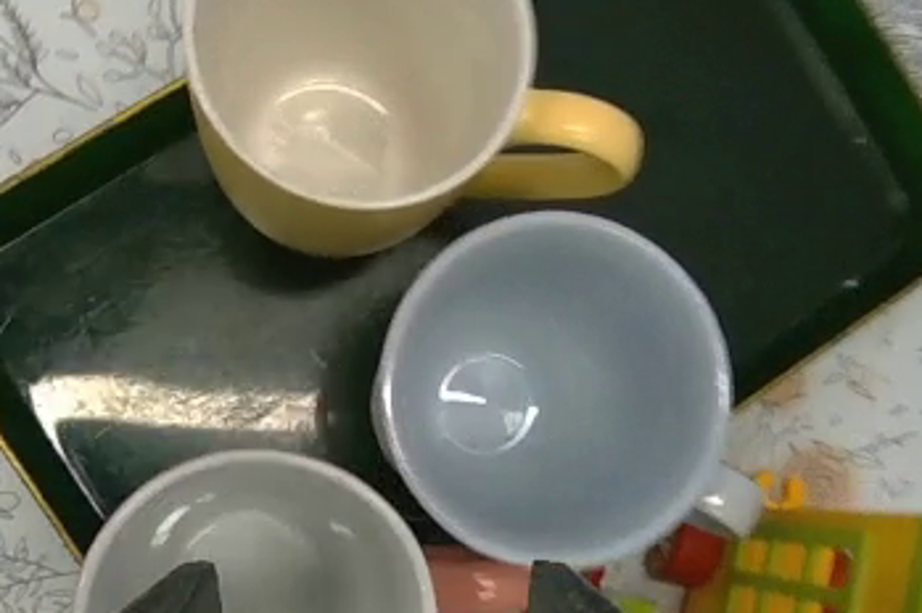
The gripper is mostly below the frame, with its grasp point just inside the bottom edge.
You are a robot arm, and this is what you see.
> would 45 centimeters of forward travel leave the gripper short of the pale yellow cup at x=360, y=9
Nope
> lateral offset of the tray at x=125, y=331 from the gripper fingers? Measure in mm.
Maybe 80 millimeters to the left.
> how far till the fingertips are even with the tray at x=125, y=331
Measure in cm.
The tray at x=125, y=331 is 15.8 centimeters ahead.
